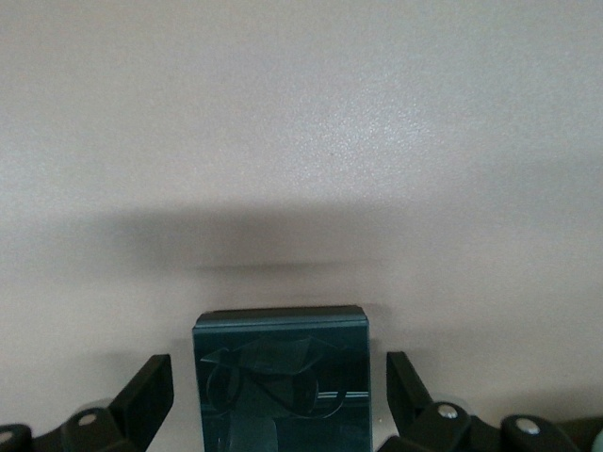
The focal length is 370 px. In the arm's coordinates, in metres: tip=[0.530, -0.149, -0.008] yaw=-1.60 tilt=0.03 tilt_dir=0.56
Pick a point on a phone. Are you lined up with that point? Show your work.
Phone: pixel (281, 378)
Where the gripper would land: (279, 360)
Error right in the picture ≈ 0.003 m
Error up in the picture ≈ 0.005 m, after correcting for the viewing angle (in raw pixels, the point is below the landing spot)
Picture right, in the arm's axes = (cos(yaw), sin(yaw)) = (cos(-1.60), sin(-1.60)) = (-0.029, -1.000)
Picture up, in the arm's axes = (-sin(yaw), cos(yaw)) = (1.000, -0.029)
Move = error right × picture right + error up × picture up = 0.003 × (-0.029, -1.000) + 0.005 × (1.000, -0.029) = (0.005, -0.003) m
Target = tip + move = (0.530, -0.149) + (0.005, -0.003) = (0.535, -0.152) m
Length of the move = √(0.005² + (-0.003)²) = 0.006 m
Lined up (within 0.02 m)? 0.006 < 0.02, so yes
